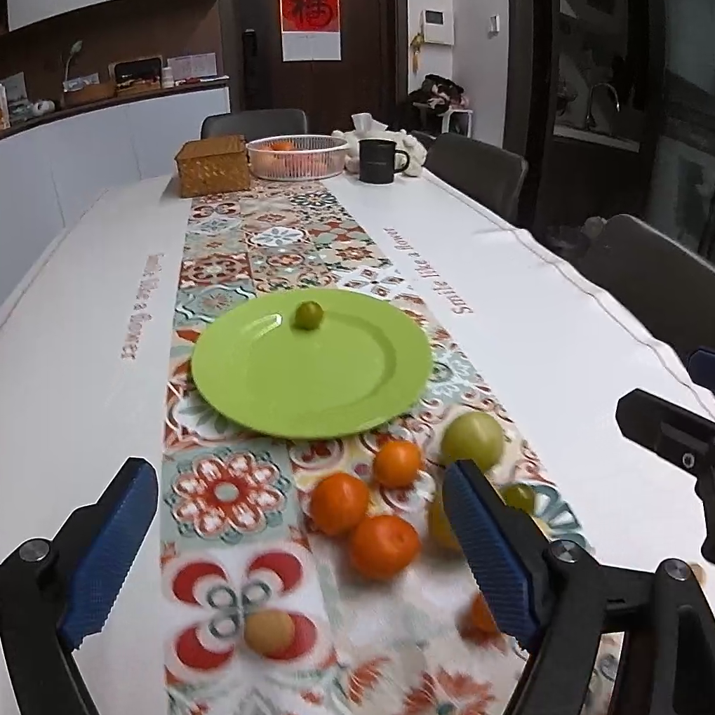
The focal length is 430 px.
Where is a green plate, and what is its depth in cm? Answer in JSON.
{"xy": [361, 386], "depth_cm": 37.1}
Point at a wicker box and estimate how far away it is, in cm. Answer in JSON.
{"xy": [214, 166], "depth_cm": 85.7}
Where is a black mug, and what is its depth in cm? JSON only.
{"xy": [379, 159], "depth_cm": 88.5}
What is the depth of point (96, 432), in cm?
34.1
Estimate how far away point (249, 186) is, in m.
0.92
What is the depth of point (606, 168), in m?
1.77
